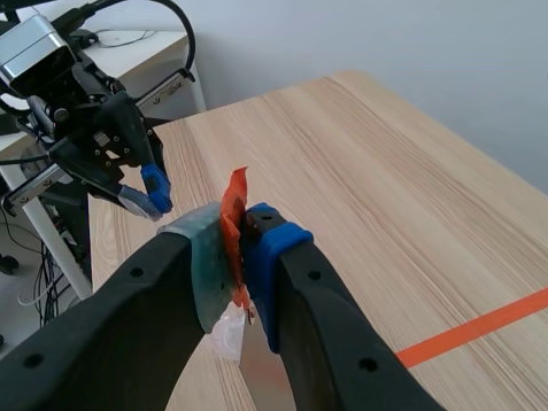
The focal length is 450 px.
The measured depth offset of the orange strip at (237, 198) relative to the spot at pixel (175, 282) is 1 inch.
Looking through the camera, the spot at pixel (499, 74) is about 41 inches away.
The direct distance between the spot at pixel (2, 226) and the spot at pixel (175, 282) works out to 91 inches.
